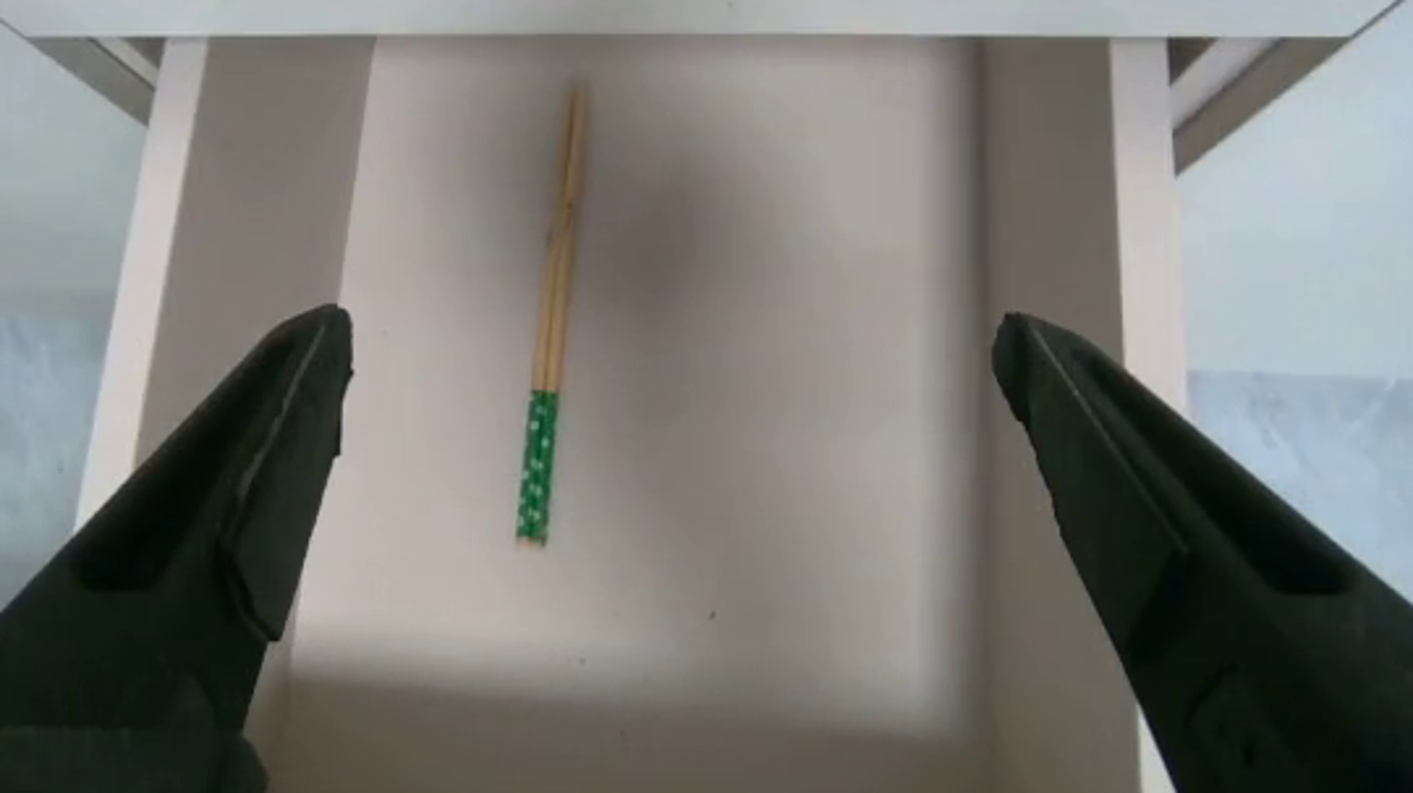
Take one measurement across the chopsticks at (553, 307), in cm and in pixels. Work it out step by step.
True size ≈ 22.2 cm
Edges: (531, 542), (574, 88)
Size in pixels = sqrt((574 - 531)^2 + (542 - 88)^2) = 456 px
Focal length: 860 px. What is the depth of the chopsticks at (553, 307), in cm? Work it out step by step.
Distance = focal length * true size / size in pixels = 860 * 22.2 / 456 = 41.9 cm
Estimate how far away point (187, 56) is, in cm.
30.4
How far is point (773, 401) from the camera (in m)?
0.393
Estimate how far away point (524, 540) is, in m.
0.398
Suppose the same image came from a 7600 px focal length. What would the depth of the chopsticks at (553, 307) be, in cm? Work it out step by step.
Distance = focal length * true size / size in pixels = 7600 * 22.2 / 456 = 370.0 cm
